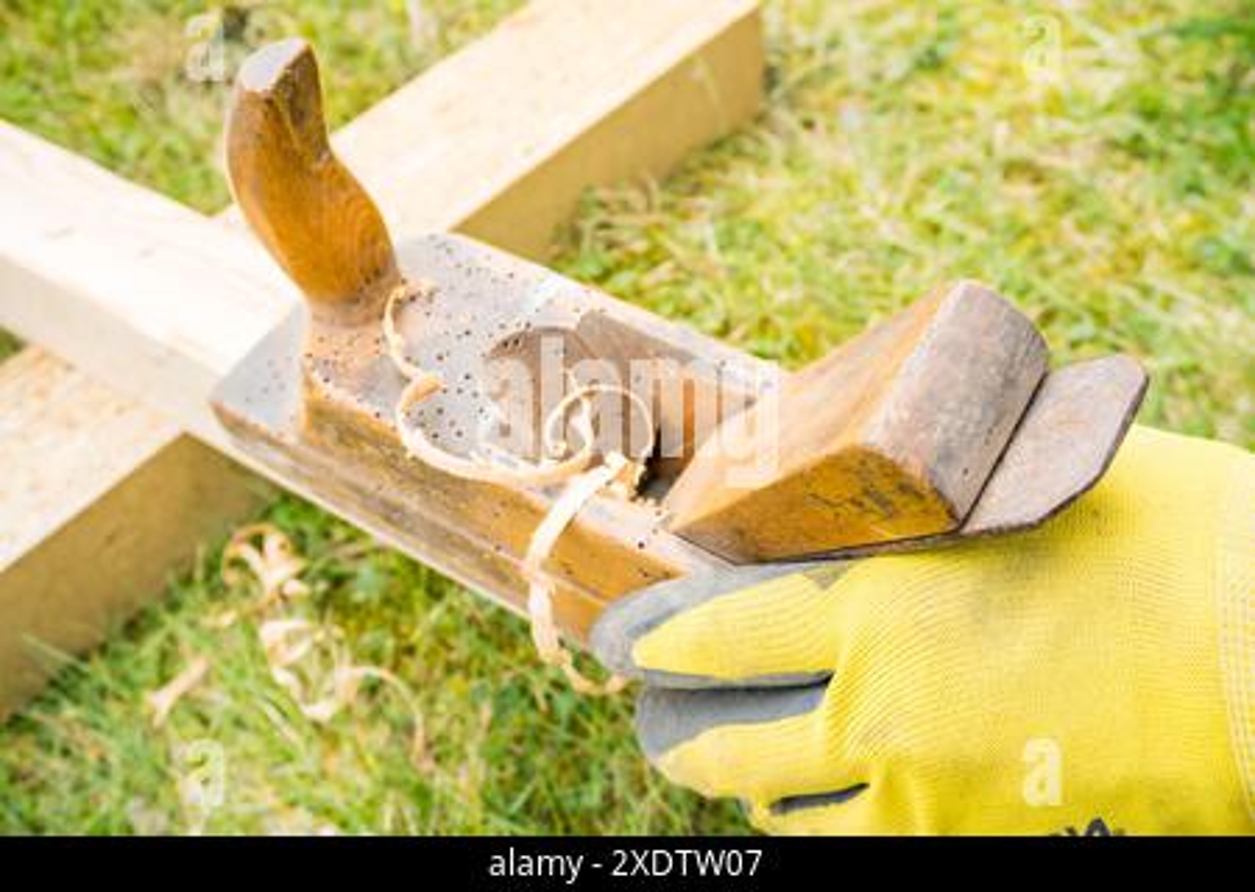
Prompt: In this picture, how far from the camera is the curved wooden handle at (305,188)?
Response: Around 51.0 centimetres.

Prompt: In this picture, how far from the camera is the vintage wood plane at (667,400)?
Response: Around 52.1 centimetres.

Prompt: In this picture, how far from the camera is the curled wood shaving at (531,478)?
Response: Around 50.0 centimetres.

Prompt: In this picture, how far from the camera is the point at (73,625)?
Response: Around 65.2 centimetres.

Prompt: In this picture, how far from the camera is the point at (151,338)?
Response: Around 62.5 centimetres.

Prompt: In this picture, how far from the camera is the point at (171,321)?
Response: Around 62.8 centimetres.

